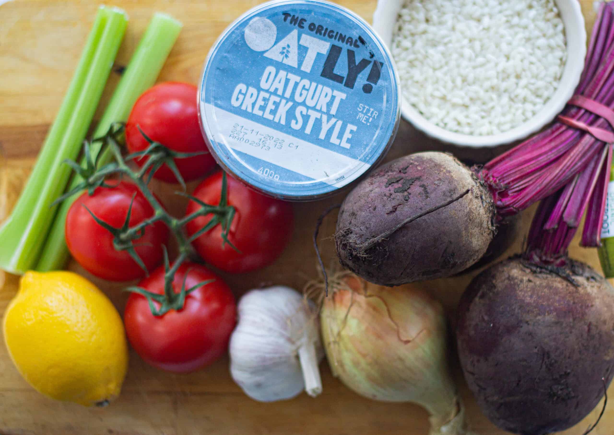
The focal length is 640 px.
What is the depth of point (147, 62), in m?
0.392
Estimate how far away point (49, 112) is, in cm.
40.8
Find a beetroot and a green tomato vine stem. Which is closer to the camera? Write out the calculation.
Beetroot: at (416, 221), depth ≈ 30.8 cm
Green tomato vine stem: at (159, 211), depth ≈ 34.1 cm
Depths: 30.8 < 34.1
Closer to the camera: beetroot
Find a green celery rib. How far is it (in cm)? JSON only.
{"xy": [118, 112], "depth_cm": 39.1}
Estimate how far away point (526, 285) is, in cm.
34.9
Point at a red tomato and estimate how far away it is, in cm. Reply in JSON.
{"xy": [185, 324], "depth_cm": 36.3}
